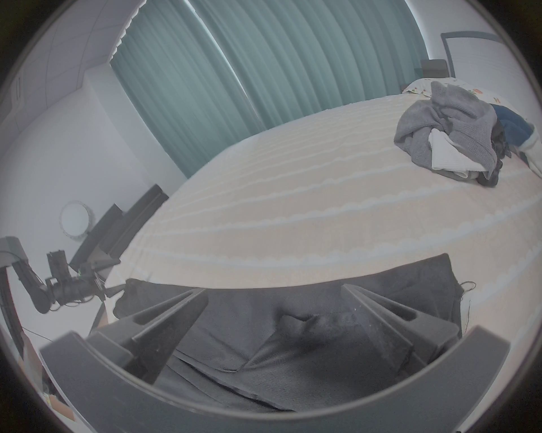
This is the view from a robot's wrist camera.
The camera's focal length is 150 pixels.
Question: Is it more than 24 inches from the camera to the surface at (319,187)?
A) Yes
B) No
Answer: B

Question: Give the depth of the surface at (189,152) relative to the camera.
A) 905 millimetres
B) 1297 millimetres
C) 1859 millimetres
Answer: C

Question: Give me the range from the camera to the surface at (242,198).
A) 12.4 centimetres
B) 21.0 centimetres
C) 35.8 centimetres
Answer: C

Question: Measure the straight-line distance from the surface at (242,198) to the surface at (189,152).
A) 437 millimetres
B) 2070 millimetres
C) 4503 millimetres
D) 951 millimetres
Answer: B

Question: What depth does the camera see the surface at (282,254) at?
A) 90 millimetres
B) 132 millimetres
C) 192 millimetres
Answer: C

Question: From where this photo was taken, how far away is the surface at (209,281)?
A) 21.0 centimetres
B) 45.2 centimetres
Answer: A

